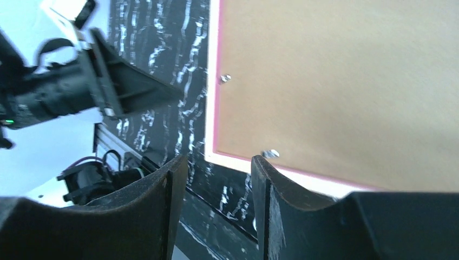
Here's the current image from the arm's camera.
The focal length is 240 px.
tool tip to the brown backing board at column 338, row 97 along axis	0.092m
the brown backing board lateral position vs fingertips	right by 0.117m
